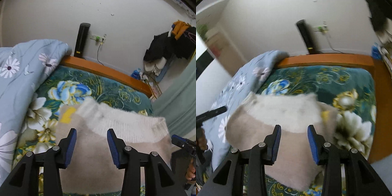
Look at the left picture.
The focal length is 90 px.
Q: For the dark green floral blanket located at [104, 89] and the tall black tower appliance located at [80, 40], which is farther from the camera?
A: The tall black tower appliance sits farther back.
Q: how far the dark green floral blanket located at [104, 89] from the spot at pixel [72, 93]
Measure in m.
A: ~0.161 m
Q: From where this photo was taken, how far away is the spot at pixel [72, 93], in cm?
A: The spot at pixel [72, 93] sits about 39.5 cm away.
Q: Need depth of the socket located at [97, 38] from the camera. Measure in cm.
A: I'd estimate 121.7 cm.
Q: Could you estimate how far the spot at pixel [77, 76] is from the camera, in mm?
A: Estimated at 477 mm.
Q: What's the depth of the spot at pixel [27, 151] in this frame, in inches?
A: The depth is 7.4 in.
